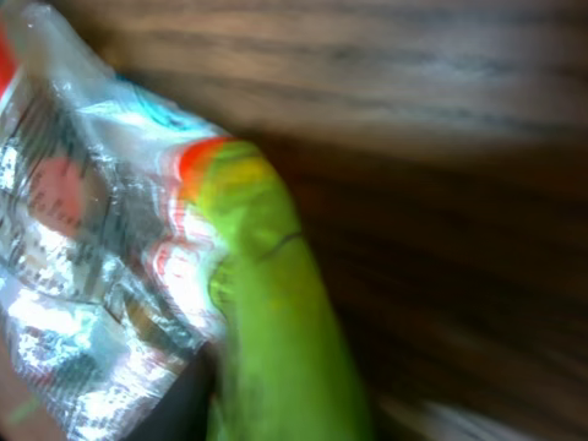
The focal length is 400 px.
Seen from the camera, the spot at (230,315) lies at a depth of 7.3 centimeters.
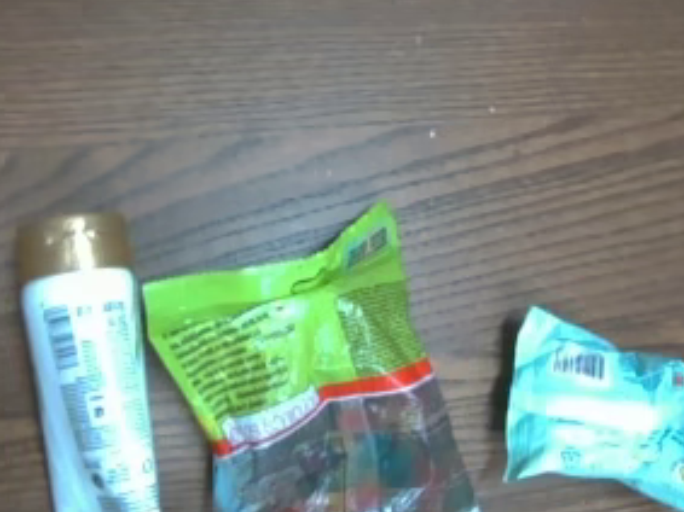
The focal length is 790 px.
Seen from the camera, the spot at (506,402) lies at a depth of 40.0 centimeters.
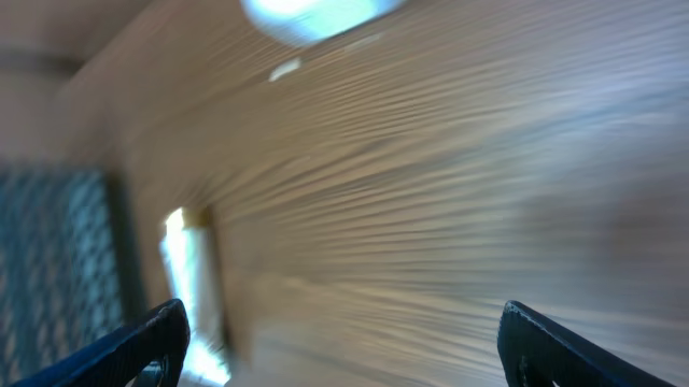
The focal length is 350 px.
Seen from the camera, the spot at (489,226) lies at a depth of 23.1 centimeters.
